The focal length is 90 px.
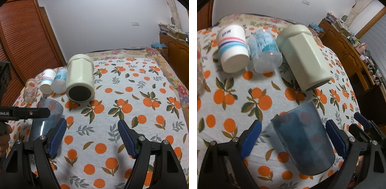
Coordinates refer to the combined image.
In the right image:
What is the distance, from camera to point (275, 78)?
0.181 metres

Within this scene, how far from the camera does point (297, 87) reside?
195 mm

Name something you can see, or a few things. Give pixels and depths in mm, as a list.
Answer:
- cream faceted tumbler (306, 58): 147 mm
- blue translucent cup (303, 139): 93 mm

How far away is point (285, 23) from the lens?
94.5 centimetres

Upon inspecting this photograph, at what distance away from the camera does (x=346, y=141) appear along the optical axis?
6.2 centimetres

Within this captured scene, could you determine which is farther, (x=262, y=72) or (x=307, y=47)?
(x=262, y=72)

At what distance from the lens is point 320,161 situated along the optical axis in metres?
0.086

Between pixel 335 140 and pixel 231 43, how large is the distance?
197mm

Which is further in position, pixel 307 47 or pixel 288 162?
pixel 307 47

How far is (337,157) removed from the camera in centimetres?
16.0

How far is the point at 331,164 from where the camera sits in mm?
84

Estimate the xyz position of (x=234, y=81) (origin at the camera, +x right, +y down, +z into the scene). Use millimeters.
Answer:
(-107, -25, 140)

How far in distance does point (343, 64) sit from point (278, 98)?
1517 mm

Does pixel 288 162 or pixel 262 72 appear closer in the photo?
pixel 288 162

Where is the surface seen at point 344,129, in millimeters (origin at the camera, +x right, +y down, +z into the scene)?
(152, 98, 209)

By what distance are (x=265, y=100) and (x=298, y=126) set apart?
80mm

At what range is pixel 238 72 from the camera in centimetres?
14.9

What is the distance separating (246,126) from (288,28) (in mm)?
199
